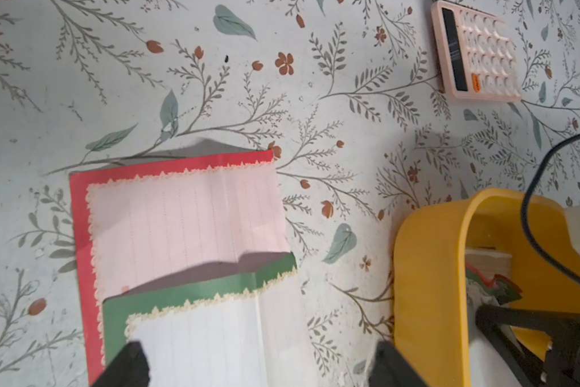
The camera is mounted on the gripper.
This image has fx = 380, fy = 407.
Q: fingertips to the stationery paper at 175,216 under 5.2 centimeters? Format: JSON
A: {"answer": false}
